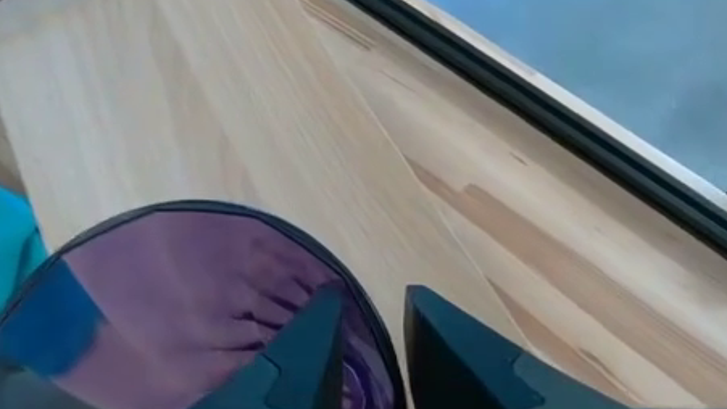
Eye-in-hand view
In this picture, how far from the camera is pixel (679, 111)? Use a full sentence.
The distance between the camera and pixel (679, 111) comes out to 1.477 metres.
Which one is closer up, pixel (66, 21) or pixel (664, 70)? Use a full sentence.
Comparing pixel (66, 21) and pixel (664, 70), the smaller distance from the camera belongs to pixel (66, 21).
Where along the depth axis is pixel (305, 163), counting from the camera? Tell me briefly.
Pixel (305, 163) lies at roughly 0.301 metres from the camera.
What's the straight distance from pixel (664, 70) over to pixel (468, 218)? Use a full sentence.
A string stretched from pixel (664, 70) to pixel (468, 218) would measure 1.349 metres.
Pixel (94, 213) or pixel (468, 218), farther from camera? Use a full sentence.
Between pixel (94, 213) and pixel (468, 218), the object deeper in the scene is pixel (468, 218).
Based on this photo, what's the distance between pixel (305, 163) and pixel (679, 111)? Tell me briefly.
The 3D distance between pixel (305, 163) and pixel (679, 111) comes to 1.491 metres.
